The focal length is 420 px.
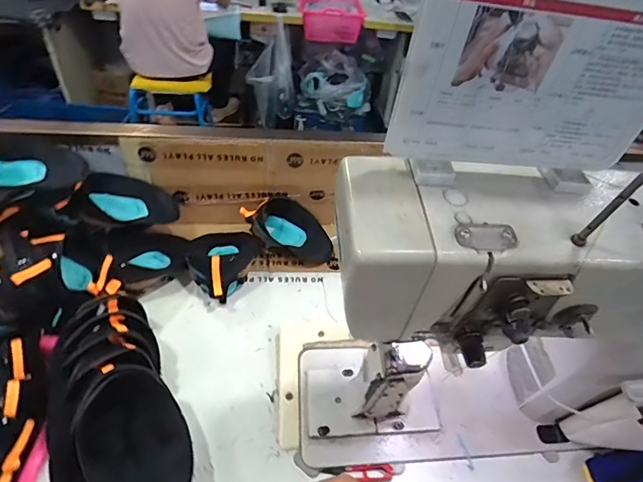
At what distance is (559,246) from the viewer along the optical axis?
13.27 inches

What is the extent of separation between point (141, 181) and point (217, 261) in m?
0.276

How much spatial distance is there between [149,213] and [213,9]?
1678mm

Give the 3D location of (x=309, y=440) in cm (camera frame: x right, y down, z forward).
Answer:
(-1.7, 29.2, 63.4)

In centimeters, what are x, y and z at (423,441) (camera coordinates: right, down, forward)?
(15.6, 30.2, 64.5)

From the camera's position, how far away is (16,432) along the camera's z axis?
0.574 metres

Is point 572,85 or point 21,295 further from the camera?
point 21,295

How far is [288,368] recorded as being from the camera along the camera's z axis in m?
0.710

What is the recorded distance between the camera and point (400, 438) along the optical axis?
2.113ft

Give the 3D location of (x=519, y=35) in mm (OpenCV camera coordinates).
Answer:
(135, -140, 277)

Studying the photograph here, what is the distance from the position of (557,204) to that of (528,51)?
14.4 centimetres

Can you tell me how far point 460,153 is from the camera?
0.353m

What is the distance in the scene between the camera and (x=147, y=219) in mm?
853

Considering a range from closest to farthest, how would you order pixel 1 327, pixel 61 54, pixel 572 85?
pixel 572 85, pixel 1 327, pixel 61 54

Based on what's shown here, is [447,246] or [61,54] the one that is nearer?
[447,246]

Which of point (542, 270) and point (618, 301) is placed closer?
point (542, 270)

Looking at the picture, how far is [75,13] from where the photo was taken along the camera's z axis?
2.338m

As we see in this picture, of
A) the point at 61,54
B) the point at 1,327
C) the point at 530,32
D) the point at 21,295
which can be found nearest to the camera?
the point at 530,32

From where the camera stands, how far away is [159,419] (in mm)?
590

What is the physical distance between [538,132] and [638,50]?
0.280 ft

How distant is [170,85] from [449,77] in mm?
2099

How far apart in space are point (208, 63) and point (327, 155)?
5.122 feet

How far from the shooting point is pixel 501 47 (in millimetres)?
284
